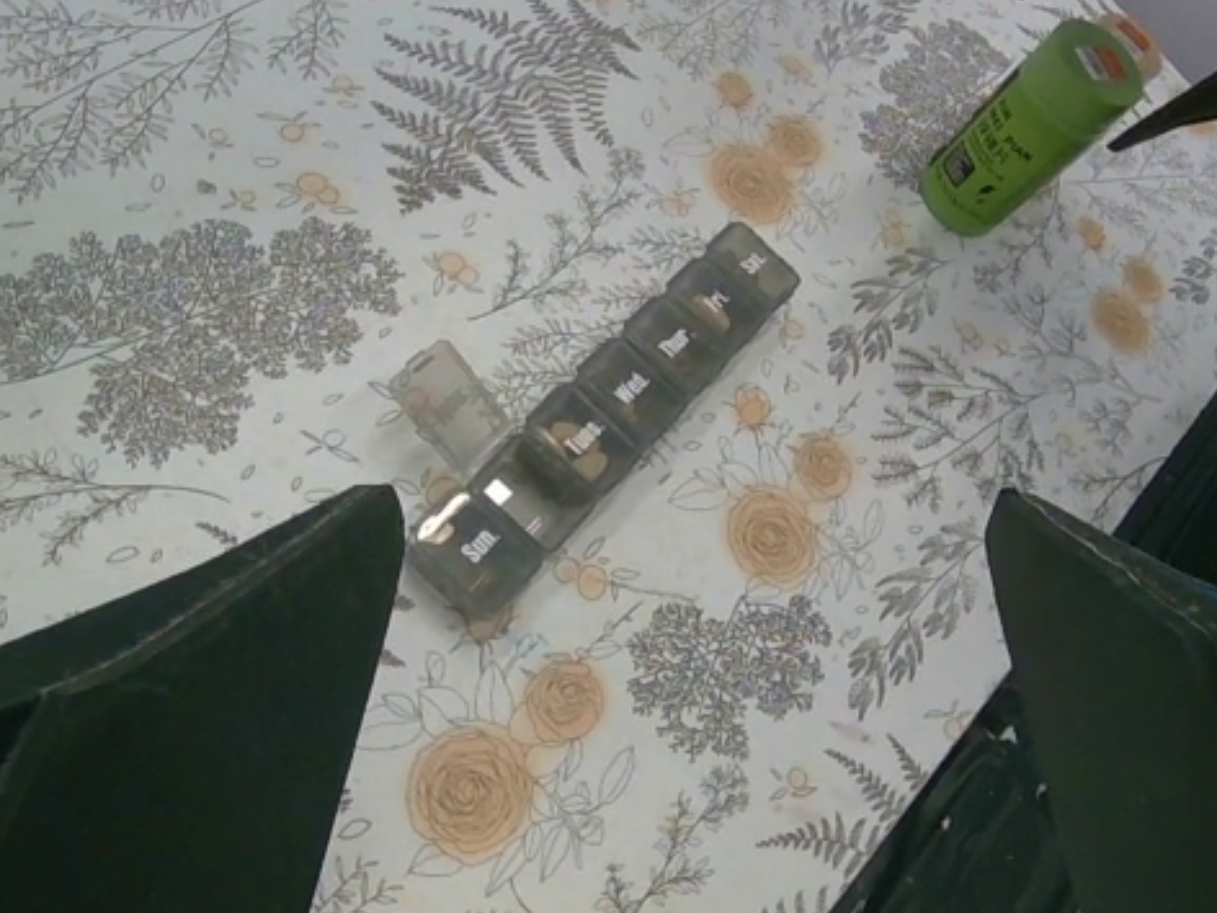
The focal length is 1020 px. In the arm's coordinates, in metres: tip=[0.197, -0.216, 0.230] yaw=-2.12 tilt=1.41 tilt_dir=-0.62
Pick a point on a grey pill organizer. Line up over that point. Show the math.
Grey pill organizer: pixel (480, 548)
Going straight down, the gripper lands at: (424, 752)
Gap right in the image ≈ 0.006 m
Gap up in the image ≈ 0.060 m
Image right, in the arm's axes = (cos(yaw), sin(yaw)) = (cos(-2.12), sin(-2.12)) = (-0.522, -0.853)
Image up, in the arm's axes = (-sin(yaw), cos(yaw)) = (0.853, -0.522)
Move = gap right × image right + gap up × image up = 0.006 × (-0.522, -0.853) + 0.060 × (0.853, -0.522) = (0.048, -0.036) m
Target = tip + move = (0.197, -0.216) + (0.048, -0.036) = (0.245, -0.252) m
Distance to move = √(0.048² + (-0.036)²) = 0.060 m
Already lined up (within 0.02 m)? 0.060 ≥ 0.02, so no
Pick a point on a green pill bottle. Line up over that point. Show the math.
Green pill bottle: pixel (1061, 99)
Going straight down, the gripper lands at: (424, 752)
Gap right in the image ≈ 0.216 m
Gap up in the image ≈ 0.274 m
Image right, in the arm's axes = (cos(yaw), sin(yaw)) = (cos(-2.12), sin(-2.12)) = (-0.522, -0.853)
Image up, in the arm's axes = (-sin(yaw), cos(yaw)) = (0.853, -0.522)
Move = gap right × image right + gap up × image up = 0.216 × (-0.522, -0.853) + 0.274 × (0.853, -0.522) = (0.121, -0.327) m
Target = tip + move = (0.197, -0.216) + (0.121, -0.327) = (0.318, -0.543) m
Distance to move = √(0.121² + (-0.327)²) = 0.349 m
Already lined up (within 0.02 m)? 0.349 ≥ 0.02, so no
